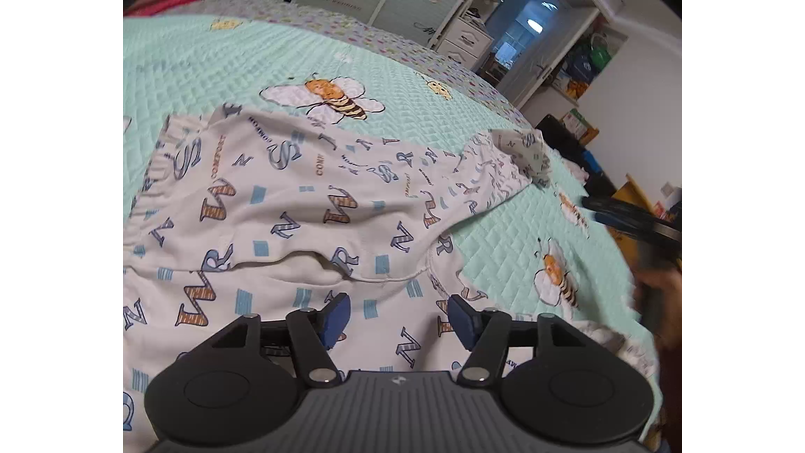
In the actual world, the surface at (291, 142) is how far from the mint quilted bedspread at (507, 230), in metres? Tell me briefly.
About 0.259 meters, straight-line.
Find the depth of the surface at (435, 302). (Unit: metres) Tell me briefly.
0.169 meters or so.
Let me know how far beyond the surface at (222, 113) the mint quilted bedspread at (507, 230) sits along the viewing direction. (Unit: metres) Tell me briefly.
0.139 meters, approximately.
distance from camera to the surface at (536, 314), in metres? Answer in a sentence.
I'd estimate 0.235 meters.
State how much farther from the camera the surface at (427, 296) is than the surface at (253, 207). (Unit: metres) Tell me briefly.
by 0.024 meters
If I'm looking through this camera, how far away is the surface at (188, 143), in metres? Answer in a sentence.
That's 0.143 meters.
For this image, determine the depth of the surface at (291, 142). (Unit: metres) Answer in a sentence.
The depth is 0.184 meters.
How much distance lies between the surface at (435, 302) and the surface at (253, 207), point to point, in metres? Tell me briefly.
0.135 meters
